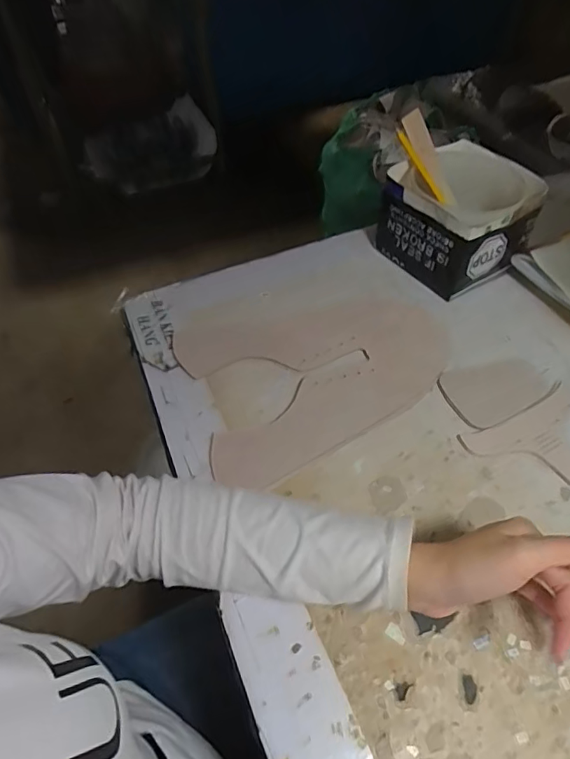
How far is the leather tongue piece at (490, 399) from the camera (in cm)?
48.5
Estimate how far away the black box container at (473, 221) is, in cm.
57.5
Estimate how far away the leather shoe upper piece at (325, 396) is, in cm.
50.4
